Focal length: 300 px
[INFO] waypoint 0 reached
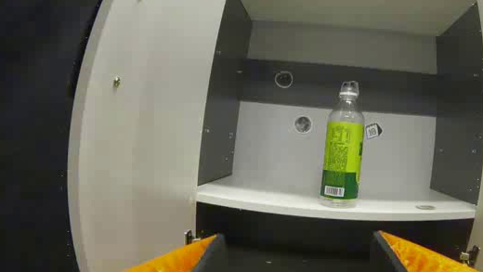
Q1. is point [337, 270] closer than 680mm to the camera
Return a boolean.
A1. true

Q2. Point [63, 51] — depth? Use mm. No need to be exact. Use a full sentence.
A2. Point [63, 51] appears at a camera distance of 795mm.

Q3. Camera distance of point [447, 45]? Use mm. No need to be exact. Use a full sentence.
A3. Point [447, 45] has a depth from the camera of 516mm.

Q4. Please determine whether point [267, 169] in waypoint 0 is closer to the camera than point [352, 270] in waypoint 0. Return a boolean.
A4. false

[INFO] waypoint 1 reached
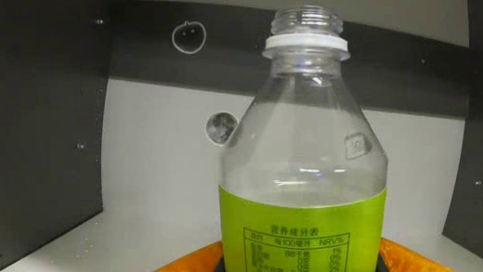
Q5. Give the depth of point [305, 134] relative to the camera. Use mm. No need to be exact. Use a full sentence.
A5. Relative to the camera, point [305, 134] sits at a depth of 90mm.

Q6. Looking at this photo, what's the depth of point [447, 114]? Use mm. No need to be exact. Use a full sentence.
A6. From the lens, point [447, 114] is about 311mm away.

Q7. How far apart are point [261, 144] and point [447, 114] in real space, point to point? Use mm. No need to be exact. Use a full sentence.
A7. The segment joining point [261, 144] and point [447, 114] has a length of 331mm.

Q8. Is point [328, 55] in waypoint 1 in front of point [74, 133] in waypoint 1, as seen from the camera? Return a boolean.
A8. true

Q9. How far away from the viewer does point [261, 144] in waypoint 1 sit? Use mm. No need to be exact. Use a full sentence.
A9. From the lens, point [261, 144] in waypoint 1 is about 93mm away.

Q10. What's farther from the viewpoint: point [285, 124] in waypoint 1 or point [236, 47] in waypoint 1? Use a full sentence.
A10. Out of point [285, 124] in waypoint 1 and point [236, 47] in waypoint 1, the one further from the camera is point [236, 47] in waypoint 1.

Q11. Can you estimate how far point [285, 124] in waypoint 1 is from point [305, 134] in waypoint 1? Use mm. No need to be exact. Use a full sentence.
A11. The distance separating point [305, 134] in waypoint 1 and point [285, 124] in waypoint 1 is roughly 7mm.

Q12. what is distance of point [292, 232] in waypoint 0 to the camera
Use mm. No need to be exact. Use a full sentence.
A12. The image puts point [292, 232] in waypoint 0 at a depth of 643mm.

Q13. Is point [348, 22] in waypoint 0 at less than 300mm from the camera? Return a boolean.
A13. false

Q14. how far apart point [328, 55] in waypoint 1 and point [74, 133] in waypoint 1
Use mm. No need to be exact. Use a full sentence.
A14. The direct distance between point [328, 55] in waypoint 1 and point [74, 133] in waypoint 1 works out to 277mm.

